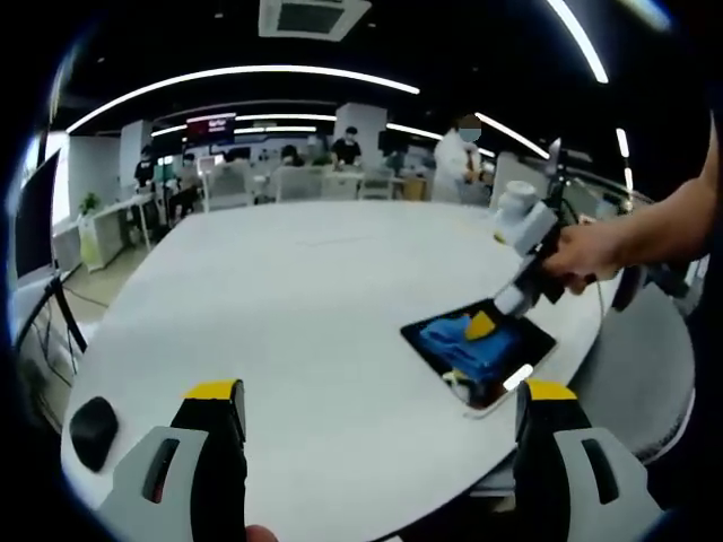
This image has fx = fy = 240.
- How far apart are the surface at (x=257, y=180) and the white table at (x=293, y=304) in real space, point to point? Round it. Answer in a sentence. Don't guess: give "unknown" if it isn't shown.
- The distance is about 85 inches.
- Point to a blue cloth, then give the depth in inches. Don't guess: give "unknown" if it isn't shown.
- (x=467, y=346), 11 inches
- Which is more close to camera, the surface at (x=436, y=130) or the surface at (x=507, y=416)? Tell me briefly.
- the surface at (x=507, y=416)
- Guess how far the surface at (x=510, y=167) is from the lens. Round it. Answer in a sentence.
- The surface at (x=510, y=167) sits about 43 inches away.
